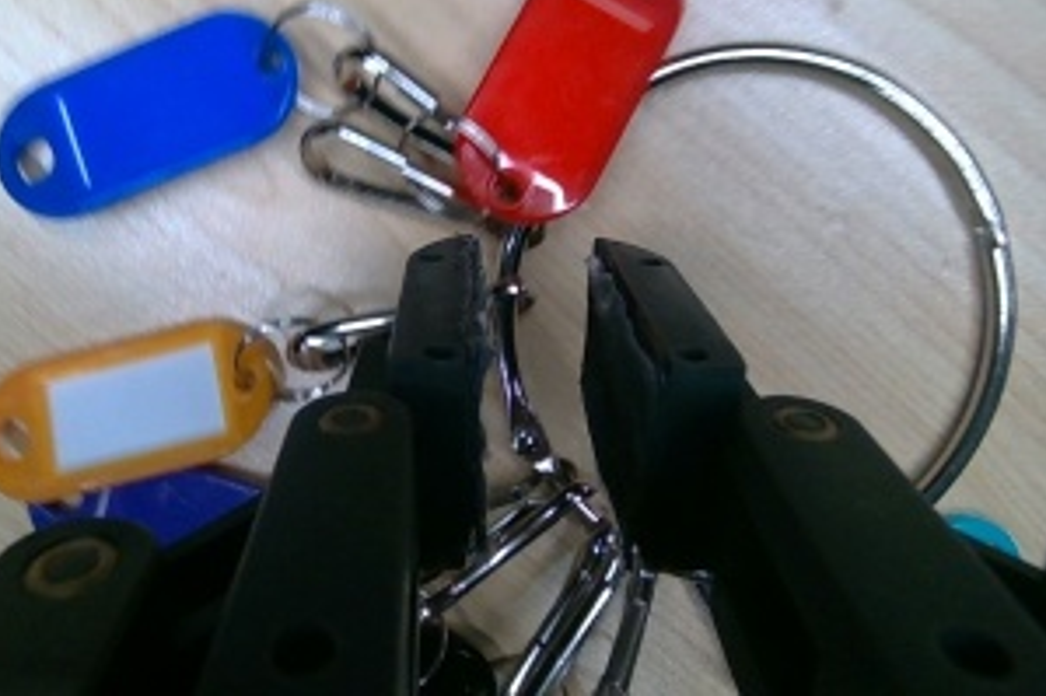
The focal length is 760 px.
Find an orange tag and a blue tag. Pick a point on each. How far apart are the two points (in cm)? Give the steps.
Orange tag: pixel (113, 410), depth ~ 12.0 cm
Blue tag: pixel (141, 110), depth ~ 11.3 cm
Gap across the image ~ 4.7 cm
Depth gap = 12.0 - 11.3 = 0.7 cm
Distance = sqrt(gap across the image**2 + depth gap**2) = sqrt(4.7**2 + 0.7**2) = 4.8 cm
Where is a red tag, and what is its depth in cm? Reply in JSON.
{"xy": [571, 68], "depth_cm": 11.2}
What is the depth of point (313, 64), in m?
0.12
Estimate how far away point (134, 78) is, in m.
0.11
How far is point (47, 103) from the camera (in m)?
0.11
